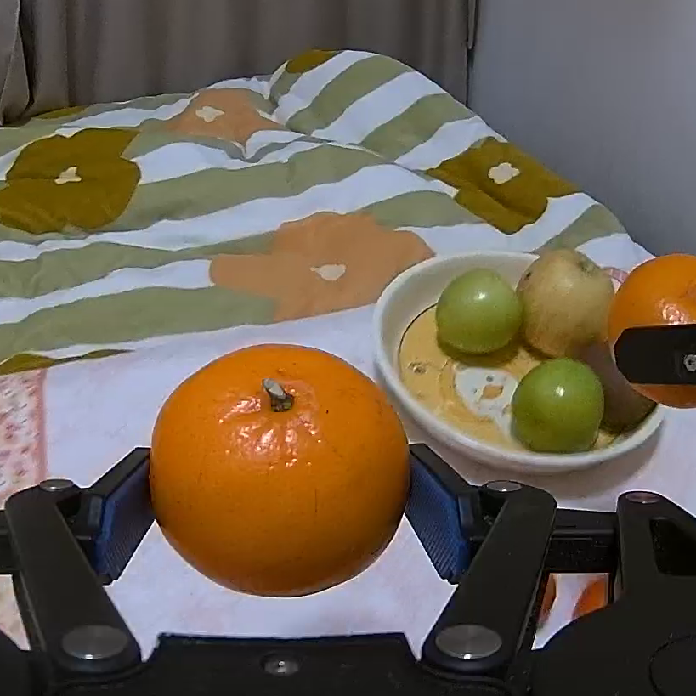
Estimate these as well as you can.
How wide should I open the fingers to get around the orange at (x=280, y=452)? No need to be exact. Tell me briefly.
Answer:
About 54 mm across.
Of the white bowl and the orange at (x=280, y=452), which is a longer way from the camera? Answer in a sentence.
Answer:
My answer is the white bowl.
Distance between the white bowl at (x=416, y=291) and the orange at (x=280, y=452) please
No need to be exact. Tell me briefly.
Answer:
Approximately 325 mm.
